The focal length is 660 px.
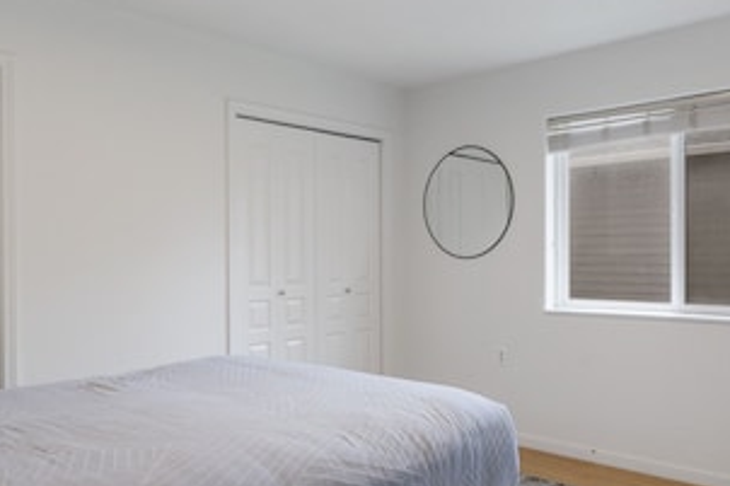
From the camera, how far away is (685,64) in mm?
3358

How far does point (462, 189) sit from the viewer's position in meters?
4.42

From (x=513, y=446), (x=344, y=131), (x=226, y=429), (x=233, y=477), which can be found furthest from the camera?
(x=344, y=131)

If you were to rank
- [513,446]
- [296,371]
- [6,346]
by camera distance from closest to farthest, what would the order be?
[513,446]
[296,371]
[6,346]

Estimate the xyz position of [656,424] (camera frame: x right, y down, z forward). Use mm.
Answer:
(1597, 990, 3432)

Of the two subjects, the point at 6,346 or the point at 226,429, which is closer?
the point at 226,429

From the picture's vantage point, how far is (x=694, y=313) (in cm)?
340

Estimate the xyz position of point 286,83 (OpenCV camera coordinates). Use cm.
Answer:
(-46, -97, 407)

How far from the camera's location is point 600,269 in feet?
12.6

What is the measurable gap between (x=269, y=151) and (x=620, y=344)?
92.6 inches

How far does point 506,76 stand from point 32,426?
3.36 m

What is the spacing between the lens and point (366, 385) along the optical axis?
2220mm

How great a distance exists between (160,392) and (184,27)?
2.19m

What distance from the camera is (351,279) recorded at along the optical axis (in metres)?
4.49

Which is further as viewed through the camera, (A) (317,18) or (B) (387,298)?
(B) (387,298)

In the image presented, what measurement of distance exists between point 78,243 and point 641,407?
3032 millimetres

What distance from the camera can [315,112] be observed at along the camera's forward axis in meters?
4.23

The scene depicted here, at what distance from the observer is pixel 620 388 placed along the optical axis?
3.59 metres

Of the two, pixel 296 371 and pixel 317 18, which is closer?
pixel 296 371

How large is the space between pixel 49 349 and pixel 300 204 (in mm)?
1644

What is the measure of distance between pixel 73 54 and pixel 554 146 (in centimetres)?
266

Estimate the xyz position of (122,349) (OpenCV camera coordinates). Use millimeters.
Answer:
(-1191, 532, 3383)

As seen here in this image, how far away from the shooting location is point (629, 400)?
3.55 metres
